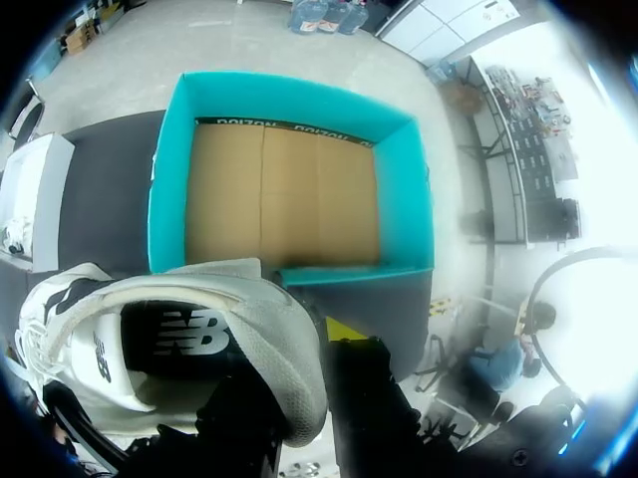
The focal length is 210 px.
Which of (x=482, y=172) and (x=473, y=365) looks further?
(x=482, y=172)

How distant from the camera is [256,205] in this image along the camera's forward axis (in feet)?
1.189

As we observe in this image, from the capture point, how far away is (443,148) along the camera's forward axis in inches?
67.55

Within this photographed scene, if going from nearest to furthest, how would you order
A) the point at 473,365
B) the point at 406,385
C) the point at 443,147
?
the point at 473,365 < the point at 406,385 < the point at 443,147

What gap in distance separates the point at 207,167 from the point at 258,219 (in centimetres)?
13.6

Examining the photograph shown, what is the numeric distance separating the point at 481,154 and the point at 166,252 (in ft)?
10.661

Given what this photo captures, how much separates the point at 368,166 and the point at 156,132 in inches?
18.42

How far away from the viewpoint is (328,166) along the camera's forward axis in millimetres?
411

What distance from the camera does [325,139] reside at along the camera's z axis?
16.16 inches

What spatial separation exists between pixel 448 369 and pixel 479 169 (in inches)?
95.45

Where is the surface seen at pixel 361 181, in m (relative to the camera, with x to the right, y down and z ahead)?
(0.106, -0.127, 0.436)

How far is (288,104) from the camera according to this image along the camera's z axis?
0.974 feet

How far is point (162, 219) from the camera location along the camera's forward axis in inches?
8.14

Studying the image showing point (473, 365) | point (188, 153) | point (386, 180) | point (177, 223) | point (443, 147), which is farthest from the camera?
point (443, 147)

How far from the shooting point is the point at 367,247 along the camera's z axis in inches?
17.20

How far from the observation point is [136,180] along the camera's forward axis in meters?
0.284

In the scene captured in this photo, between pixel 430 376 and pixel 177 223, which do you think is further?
pixel 430 376

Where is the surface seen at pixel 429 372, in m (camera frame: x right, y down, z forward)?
(1.139, 1.299, 1.523)

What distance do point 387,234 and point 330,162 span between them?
0.190 meters

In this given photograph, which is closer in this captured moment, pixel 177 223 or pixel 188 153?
pixel 177 223

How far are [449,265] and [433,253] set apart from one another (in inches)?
69.51

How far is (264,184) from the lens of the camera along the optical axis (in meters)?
0.368

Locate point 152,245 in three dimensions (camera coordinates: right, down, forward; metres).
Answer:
(-0.170, 0.006, 0.176)
